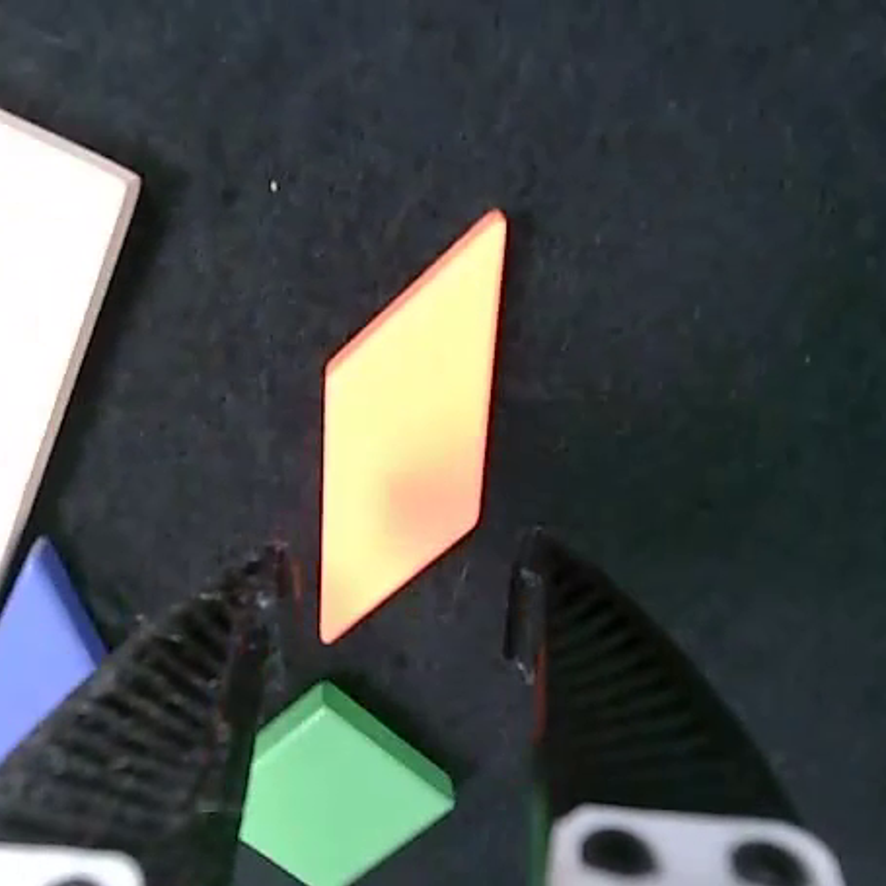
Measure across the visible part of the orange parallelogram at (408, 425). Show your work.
Physical span ≈ 2.7 cm
Edges: (325, 418), (486, 433)
Span in pixels = sqrt((486 - 325)^2 + (433 - 418)^2) = 162 px
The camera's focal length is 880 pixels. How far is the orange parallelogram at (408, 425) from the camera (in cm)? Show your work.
Depth = focal length * physical span / span in pixels = 880 * 2.7 / 162 = 14.7 cm
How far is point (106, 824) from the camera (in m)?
0.08
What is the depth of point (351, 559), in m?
0.16
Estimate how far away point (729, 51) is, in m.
0.13
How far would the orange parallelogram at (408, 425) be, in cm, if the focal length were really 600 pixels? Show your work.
Depth = focal length * physical span / span in pixels = 600 * 2.7 / 162 = 10.0 cm
